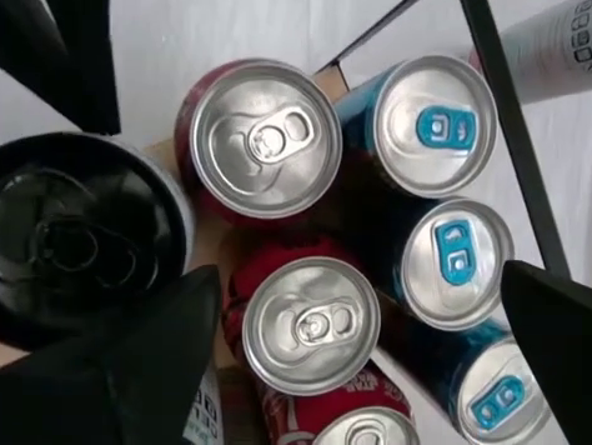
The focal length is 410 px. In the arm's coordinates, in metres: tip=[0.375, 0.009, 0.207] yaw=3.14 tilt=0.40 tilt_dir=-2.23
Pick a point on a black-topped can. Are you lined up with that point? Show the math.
Black-topped can: pixel (61, 239)
Where the gripper would land: (319, 263)
Gap right in the image ≈ -0.074 m
Gap up in the image ≈ 0.014 m
Image right, in the arm's axes = (cos(yaw), sin(yaw)) = (cos(3.14), sin(3.14)) = (-1.000, 0.002)
Image up, in the arm's axes = (-sin(yaw), cos(yaw)) = (-0.002, -1.000)
Move = gap right · image right + gap up · image up = -0.074 · (-1.000, 0.002) + 0.014 · (-0.002, -1.000) = (0.074, -0.014) m
Target = tip + move = (0.375, 0.009) + (0.074, -0.014) = (0.449, -0.005) m
Length of the move = √(0.074² + (-0.014)²) = 0.075 m
Lined up (within 0.02 m)? 0.075 ≥ 0.02, so no
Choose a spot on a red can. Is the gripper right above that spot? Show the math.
Red can: pixel (310, 323)
Where the gripper would land: (319, 263)
Gap right in the image ≈ -0.003 m
Gap up in the image ≈ -0.023 m
Image right, in the arm's axes = (cos(yaw), sin(yaw)) = (cos(3.14), sin(3.14)) = (-1.000, 0.002)
Image up, in the arm's axes = (-sin(yaw), cos(yaw)) = (-0.002, -1.000)
Move = gap right · image right + gap up · image up = -0.003 · (-1.000, 0.002) + (-0.023) · (-0.002, -1.000) = (0.003, 0.023) m
Target = tip + move = (0.375, 0.009) + (0.003, 0.023) = (0.378, 0.032) m
Length of the move = √(0.003² + 0.023²) = 0.023 m
Lined up (within 0.02 m)? 0.023 ≥ 0.02, so no
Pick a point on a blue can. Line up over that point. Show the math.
Blue can: pixel (453, 251)
Where the gripper would land: (319, 263)
Gap right in the image ≈ 0.052 m
Gap up in the image ≈ 0.003 m
Image right, in the arm's axes = (cos(yaw), sin(yaw)) = (cos(3.14), sin(3.14)) = (-1.000, 0.002)
Image up, in the arm's axes = (-sin(yaw), cos(yaw)) = (-0.002, -1.000)
Move = gap right · image right + gap up · image up = 0.052 · (-1.000, 0.002) + 0.003 · (-0.002, -1.000) = (-0.052, -0.003) m
Target = tip + move = (0.375, 0.009) + (-0.052, -0.003) = (0.323, 0.006) m
Length of the move = √((-0.052)² + (-0.003)²) = 0.052 m
Lined up to begin with (within 0.02 m)? 0.052 ≥ 0.02, so no
